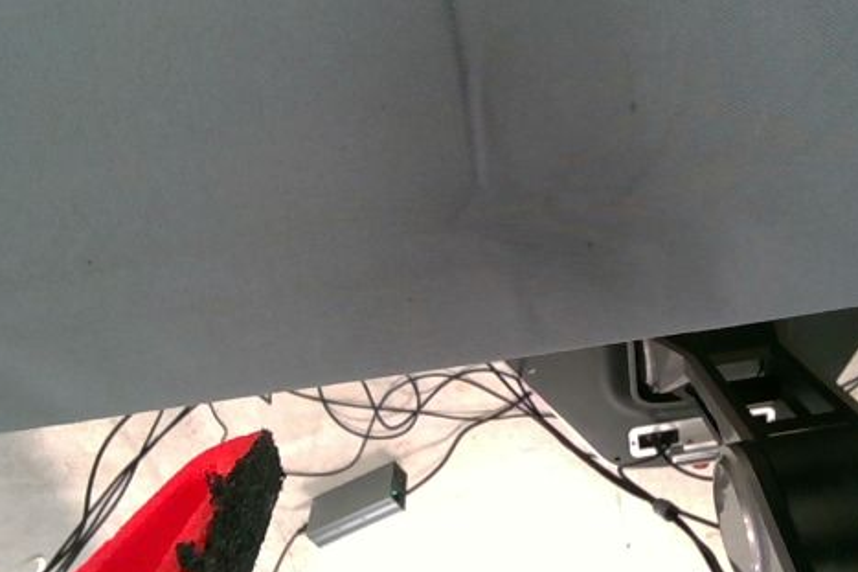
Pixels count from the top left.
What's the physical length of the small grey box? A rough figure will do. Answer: 21cm
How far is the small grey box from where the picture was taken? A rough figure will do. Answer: 141cm
